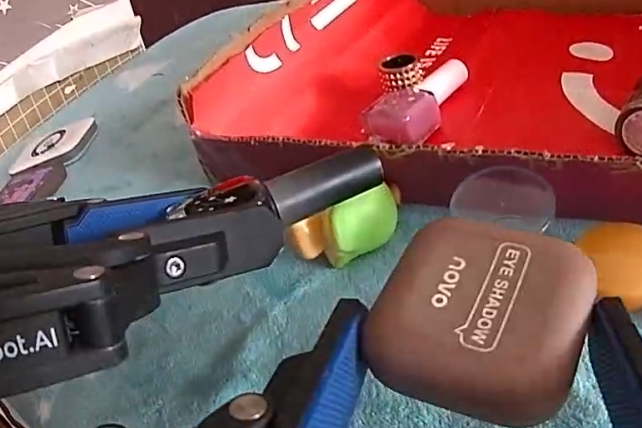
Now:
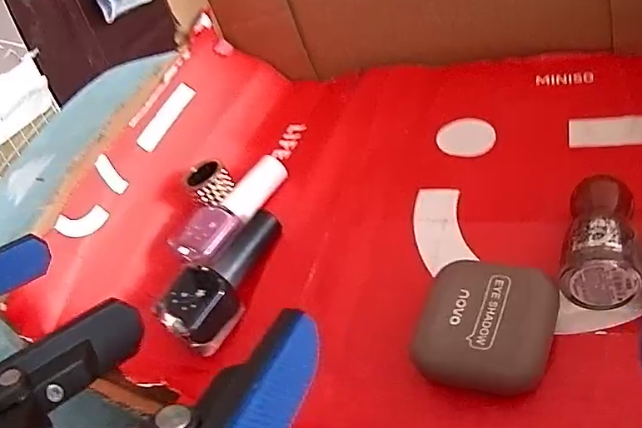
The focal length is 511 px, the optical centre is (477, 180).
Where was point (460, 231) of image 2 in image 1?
[598, 92]
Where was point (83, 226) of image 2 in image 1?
[264, 64]
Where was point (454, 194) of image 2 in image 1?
[589, 75]
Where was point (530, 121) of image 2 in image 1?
[638, 47]
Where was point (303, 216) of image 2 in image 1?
[470, 79]
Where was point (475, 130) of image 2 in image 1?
[597, 48]
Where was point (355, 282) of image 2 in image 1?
[519, 115]
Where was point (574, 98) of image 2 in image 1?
out of view
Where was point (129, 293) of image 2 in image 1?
[299, 119]
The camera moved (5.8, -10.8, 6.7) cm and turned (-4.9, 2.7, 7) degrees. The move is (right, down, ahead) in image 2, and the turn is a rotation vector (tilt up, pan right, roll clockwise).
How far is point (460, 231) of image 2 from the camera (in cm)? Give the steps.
Match in image 1: (598, 92)
Lens distortion: small
Corrected for the turn = (598, 92) rotated by (4.9, -2.7, -7) degrees = (561, 34)
Disparity in y = 34 - 231 = -197 px
Pixels from centre = 34 - 180 = -146 px
Depth = (focal length · move down - pixels from centre · move ahead) / disparity = (511 · (-10.8) - (-146) · 6.7) / (-197) = (-5518.8 - (-978.2)) / (-197) = -4540.6 / (-197) = 23.0 cm
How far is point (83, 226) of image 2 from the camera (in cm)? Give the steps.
Match in image 1: (264, 64)
Lens distortion: too large to triangulate
Estimated depth ≈ 22.4 cm
